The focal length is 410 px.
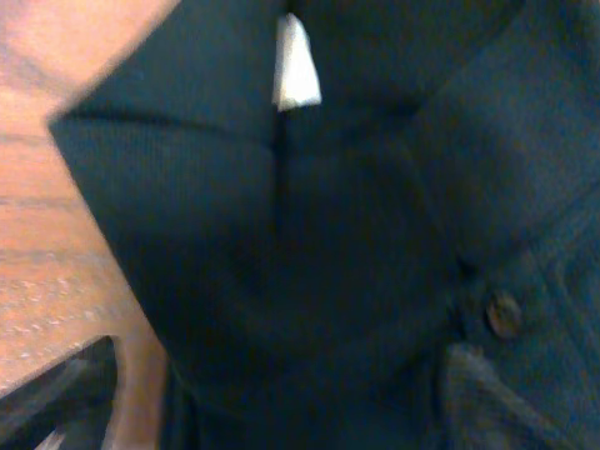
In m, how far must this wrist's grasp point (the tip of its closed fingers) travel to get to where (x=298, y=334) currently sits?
0.02

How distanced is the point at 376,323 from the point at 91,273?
0.275 feet

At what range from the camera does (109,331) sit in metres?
0.11

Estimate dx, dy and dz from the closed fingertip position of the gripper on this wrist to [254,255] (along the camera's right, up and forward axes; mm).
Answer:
(-9, 26, 20)

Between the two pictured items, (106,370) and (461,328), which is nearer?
(106,370)

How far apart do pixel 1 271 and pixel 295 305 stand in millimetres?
85

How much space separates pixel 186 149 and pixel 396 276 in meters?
0.07

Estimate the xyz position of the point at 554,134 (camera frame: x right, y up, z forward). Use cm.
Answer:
(8.2, 2.9, 13.4)

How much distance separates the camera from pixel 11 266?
0.11 m

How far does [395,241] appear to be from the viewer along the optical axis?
0.12 metres

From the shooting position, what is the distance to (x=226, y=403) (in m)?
0.11

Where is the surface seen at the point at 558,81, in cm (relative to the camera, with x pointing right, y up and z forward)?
(8.6, 4.8, 13.8)

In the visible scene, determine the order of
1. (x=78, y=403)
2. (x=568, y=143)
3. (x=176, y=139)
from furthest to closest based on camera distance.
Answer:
(x=568, y=143) > (x=176, y=139) > (x=78, y=403)

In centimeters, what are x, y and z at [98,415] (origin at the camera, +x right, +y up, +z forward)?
(-4.0, -3.8, 7.8)

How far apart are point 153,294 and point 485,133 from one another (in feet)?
0.37

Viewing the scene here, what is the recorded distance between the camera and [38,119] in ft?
0.40

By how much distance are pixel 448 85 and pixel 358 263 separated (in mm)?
67

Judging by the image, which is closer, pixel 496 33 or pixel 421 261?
pixel 421 261

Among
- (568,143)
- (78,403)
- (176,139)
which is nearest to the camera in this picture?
(78,403)

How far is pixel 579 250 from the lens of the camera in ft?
0.42

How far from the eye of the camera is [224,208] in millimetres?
112

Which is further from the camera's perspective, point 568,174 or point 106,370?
point 568,174

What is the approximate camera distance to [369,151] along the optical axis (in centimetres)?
12.8

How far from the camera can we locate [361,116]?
0.13 meters

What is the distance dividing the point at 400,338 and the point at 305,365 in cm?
2.8

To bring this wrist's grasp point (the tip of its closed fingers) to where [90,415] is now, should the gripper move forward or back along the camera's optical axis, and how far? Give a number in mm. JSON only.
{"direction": "back", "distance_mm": 19}

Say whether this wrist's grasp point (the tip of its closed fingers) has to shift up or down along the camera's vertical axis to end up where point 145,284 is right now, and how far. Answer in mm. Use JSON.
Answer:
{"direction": "up", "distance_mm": 18}
